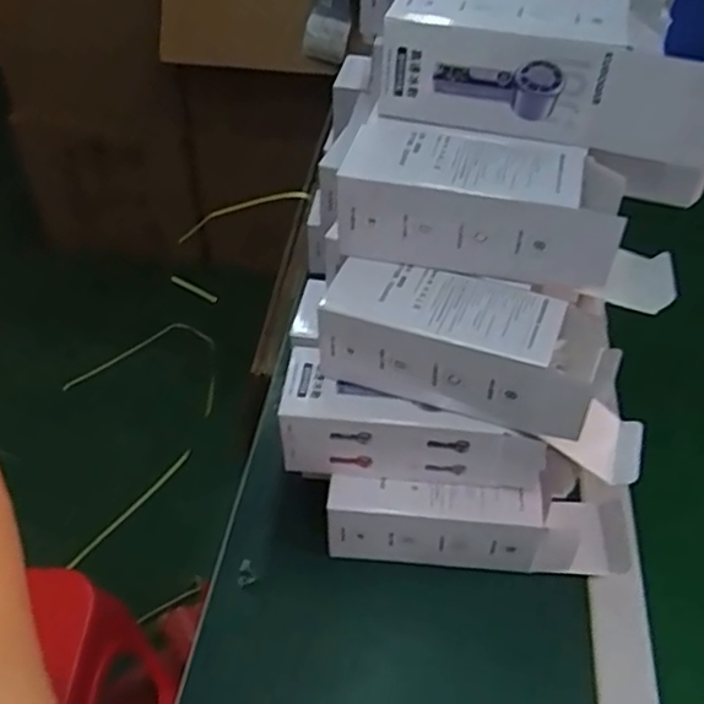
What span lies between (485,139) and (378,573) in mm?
352

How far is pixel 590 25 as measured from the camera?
1.707 feet

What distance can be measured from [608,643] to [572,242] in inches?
11.95

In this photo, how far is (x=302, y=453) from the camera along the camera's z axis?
58.4cm

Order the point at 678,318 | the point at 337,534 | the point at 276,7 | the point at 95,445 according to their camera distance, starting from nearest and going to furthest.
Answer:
the point at 337,534
the point at 678,318
the point at 276,7
the point at 95,445

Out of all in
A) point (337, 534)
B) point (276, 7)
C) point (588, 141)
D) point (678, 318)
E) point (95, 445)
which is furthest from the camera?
point (95, 445)

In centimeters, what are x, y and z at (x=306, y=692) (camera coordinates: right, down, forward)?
(-3.5, 26.2, 58.3)

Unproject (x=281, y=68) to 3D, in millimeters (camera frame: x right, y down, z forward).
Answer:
(-146, -588, 1576)

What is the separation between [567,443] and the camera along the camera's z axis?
52.7 centimetres

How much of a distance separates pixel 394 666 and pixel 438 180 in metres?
0.367

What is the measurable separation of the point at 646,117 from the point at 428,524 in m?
0.326

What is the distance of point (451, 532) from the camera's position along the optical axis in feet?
1.901

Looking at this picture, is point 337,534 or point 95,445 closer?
point 337,534

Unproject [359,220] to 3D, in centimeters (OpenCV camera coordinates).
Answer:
(0.6, -9.4, 54.5)

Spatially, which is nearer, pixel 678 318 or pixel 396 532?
pixel 396 532

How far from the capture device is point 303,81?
1.575 metres

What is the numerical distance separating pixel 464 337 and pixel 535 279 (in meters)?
0.081

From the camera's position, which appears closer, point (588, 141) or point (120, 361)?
point (588, 141)

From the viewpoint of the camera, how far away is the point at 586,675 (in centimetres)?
56.7

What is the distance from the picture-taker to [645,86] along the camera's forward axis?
505 mm

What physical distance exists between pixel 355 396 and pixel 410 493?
95 millimetres

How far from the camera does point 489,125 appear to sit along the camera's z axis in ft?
1.825

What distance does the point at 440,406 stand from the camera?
0.547 metres
